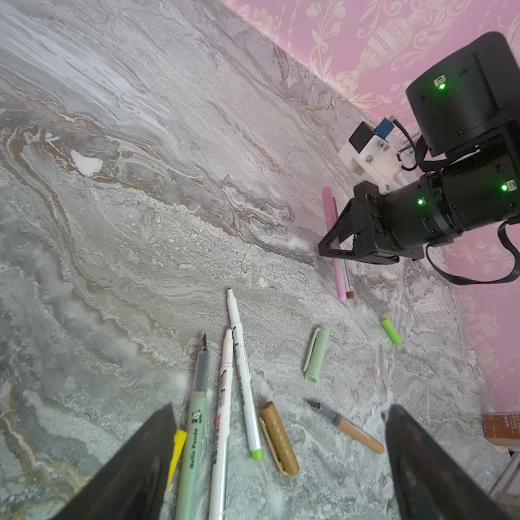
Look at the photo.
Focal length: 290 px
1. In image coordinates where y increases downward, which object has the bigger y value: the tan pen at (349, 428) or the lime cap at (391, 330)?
The tan pen
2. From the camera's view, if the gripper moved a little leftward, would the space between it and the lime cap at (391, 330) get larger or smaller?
Larger
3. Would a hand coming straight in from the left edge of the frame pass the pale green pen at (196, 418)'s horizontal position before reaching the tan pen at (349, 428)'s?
Yes
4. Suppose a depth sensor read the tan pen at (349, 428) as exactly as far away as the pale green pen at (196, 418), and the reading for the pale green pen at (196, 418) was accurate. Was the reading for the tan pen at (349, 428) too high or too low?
Too low
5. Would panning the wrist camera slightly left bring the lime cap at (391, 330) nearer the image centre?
No
